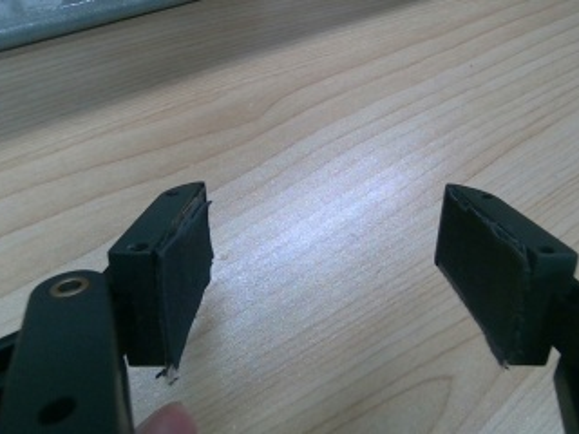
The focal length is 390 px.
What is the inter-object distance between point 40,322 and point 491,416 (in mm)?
131

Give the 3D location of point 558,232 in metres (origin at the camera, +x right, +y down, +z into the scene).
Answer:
(0.114, 0.007, 0.162)

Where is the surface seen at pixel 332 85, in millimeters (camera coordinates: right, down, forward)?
(20, -61, 181)

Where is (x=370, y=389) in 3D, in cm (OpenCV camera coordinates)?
(2.6, 5.5, 12.4)

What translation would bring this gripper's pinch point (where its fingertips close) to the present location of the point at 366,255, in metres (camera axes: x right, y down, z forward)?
(0.021, 0.019, 0.037)

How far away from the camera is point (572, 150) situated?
185 mm

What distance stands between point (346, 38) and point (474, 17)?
0.282 feet

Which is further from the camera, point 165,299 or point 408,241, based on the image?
point 408,241

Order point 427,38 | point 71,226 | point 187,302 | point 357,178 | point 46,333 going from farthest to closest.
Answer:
point 427,38 → point 357,178 → point 71,226 → point 187,302 → point 46,333

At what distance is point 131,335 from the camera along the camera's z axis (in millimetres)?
76

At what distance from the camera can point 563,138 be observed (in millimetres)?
188

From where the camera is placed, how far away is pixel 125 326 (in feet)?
0.246

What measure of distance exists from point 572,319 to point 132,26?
0.196m

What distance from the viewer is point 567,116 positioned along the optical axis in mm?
195

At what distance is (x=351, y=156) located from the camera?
0.165 meters

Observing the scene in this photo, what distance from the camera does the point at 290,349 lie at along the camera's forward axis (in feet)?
0.414

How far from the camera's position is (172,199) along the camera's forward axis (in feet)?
0.304

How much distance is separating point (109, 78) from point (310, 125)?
0.086 meters

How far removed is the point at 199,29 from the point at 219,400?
0.160 m

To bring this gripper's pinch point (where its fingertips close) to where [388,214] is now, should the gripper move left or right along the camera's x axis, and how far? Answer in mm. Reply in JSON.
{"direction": "right", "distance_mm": 31}

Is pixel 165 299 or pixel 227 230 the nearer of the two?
pixel 165 299

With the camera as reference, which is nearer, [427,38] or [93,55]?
[93,55]

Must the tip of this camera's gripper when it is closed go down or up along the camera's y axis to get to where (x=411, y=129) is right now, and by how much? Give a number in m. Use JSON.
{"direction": "up", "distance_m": 0.035}

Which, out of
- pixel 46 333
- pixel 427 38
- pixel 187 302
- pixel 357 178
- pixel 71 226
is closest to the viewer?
pixel 46 333

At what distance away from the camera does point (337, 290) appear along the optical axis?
13.7 centimetres

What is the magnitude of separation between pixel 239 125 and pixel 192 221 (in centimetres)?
8.3

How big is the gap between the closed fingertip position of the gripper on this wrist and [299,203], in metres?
0.044
